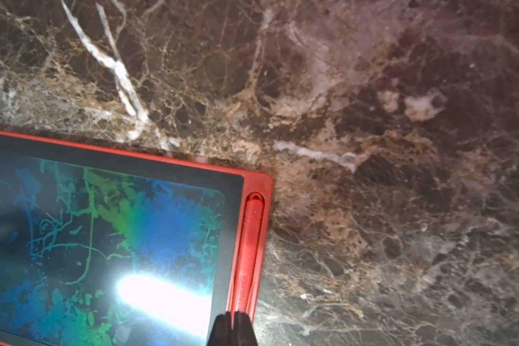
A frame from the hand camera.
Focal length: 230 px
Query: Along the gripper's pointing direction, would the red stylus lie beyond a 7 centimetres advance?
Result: Nope
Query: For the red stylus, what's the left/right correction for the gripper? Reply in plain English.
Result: 1.1 centimetres to the right or so.
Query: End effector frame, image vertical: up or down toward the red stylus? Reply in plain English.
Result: Needs to go up.
